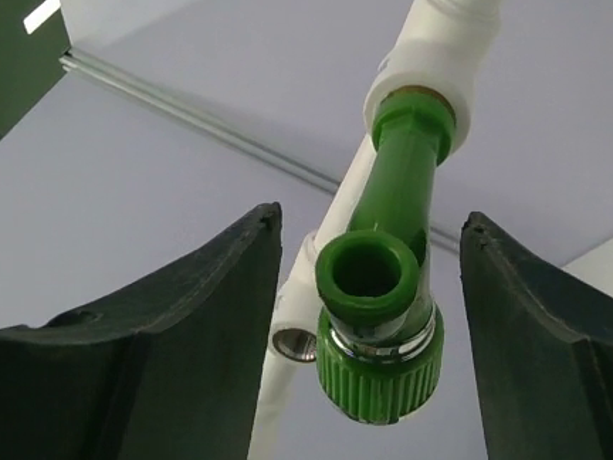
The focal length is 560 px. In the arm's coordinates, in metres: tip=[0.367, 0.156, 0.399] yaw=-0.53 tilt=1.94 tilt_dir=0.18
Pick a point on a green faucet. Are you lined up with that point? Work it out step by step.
Green faucet: pixel (385, 300)
Where the gripper would land if lowered straight down: (367, 225)
Error right in the picture ≈ -0.011 m (as if seen from straight overhead; perspective puts the point's pixel right of the landing spot)
Error up in the picture ≈ -0.025 m
Picture right, in the arm's axes = (cos(yaw), sin(yaw)) = (cos(-0.53), sin(-0.53)) = (0.863, -0.506)
Picture up, in the arm's axes = (-sin(yaw), cos(yaw)) = (0.506, 0.863)
Move = error right × picture right + error up × picture up = -0.011 × (0.863, -0.506) + (-0.025) × (0.506, 0.863) = (-0.022, -0.016) m
Goal = tip + move = (0.367, 0.156) + (-0.022, -0.016) = (0.345, 0.140) m
Length of the move = √((-0.022)² + (-0.016)²) = 0.027 m
Lined up (within 0.02 m)? 0.027 ≥ 0.02, so no
